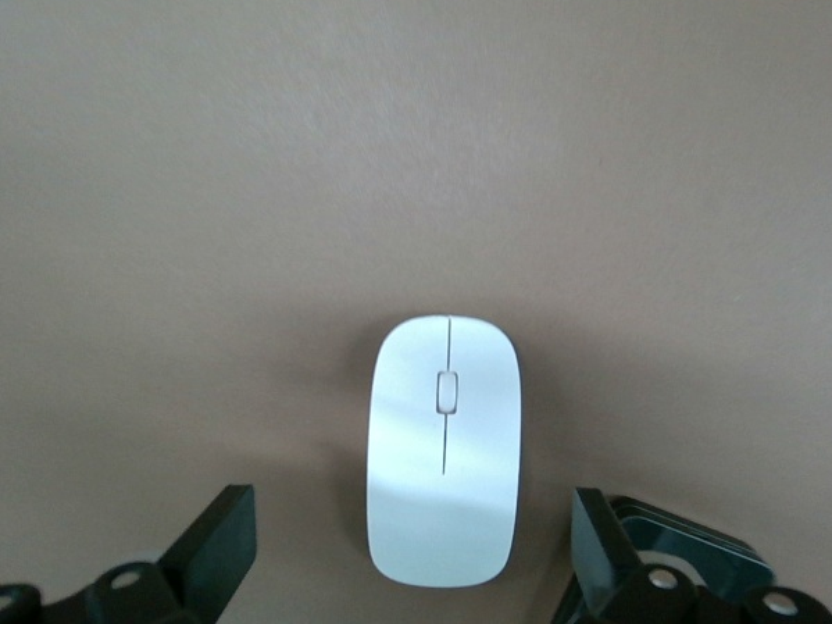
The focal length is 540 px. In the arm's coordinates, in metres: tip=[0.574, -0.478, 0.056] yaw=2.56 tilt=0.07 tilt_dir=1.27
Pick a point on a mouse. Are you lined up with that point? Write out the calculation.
Mouse: at (446, 391)
Going straight down, the gripper lands at: (419, 443)
Gap right in the image ≈ 0.010 m
Gap up in the image ≈ 0.019 m
Image right, in the arm's axes = (cos(yaw), sin(yaw)) = (cos(2.56), sin(2.56)) = (-0.836, 0.549)
Image up, in the arm's axes = (-sin(yaw), cos(yaw)) = (-0.549, -0.836)
Move = gap right * image right + gap up * image up = 0.010 * (-0.836, 0.549) + 0.019 * (-0.549, -0.836) = (-0.019, -0.010) m
Goal = tip + move = (0.574, -0.478) + (-0.019, -0.010) = (0.555, -0.488) m
Distance to move = sqrt((-0.019)^2 + (-0.010)^2) = 0.021 m
Lined up (within 0.02 m)? 0.021 >= 0.02, so no
